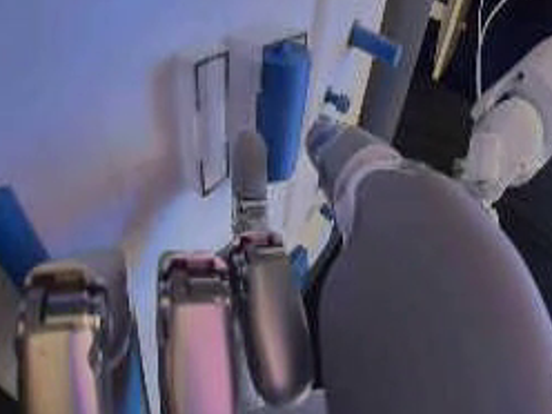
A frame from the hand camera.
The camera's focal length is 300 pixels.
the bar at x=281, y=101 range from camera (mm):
141
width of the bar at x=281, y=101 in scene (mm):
25
